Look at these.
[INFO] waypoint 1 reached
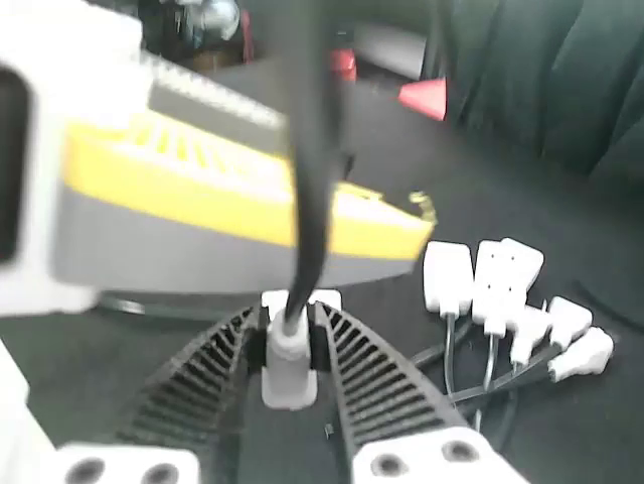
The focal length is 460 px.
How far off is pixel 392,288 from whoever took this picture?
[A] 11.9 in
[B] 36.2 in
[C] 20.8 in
[A]

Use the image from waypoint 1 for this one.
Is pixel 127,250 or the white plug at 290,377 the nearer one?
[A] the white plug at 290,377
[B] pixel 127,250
[B]

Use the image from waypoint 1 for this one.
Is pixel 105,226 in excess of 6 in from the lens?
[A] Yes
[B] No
[B]

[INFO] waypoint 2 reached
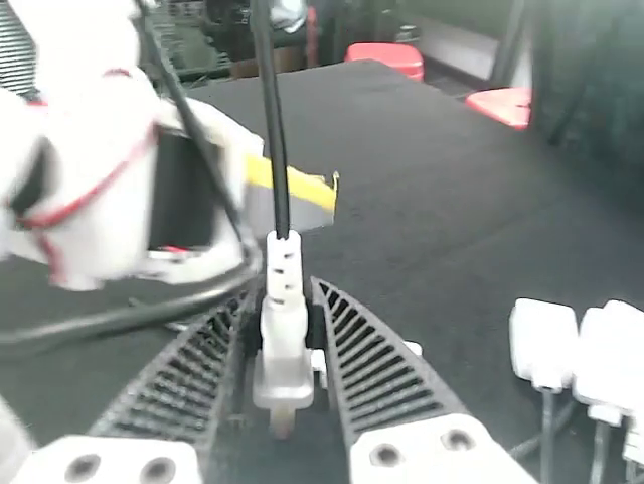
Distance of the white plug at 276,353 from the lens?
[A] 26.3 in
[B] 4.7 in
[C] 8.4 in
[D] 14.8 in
[B]

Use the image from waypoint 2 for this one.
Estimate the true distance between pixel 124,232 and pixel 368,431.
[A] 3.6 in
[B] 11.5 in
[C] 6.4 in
[A]

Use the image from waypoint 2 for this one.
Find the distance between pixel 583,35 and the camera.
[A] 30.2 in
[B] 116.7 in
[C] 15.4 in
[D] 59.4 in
[C]

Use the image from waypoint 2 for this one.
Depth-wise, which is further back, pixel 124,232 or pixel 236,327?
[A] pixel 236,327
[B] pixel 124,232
[B]

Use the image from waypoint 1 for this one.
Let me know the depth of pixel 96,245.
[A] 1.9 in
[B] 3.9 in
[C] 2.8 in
[C]

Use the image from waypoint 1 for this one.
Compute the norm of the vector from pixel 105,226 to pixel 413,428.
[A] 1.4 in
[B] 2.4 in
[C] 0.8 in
[B]

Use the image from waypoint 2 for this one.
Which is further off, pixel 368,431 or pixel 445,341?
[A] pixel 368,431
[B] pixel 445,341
[B]

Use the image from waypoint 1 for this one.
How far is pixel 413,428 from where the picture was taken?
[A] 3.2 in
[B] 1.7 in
[A]

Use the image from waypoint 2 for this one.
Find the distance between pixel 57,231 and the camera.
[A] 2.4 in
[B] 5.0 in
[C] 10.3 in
[B]

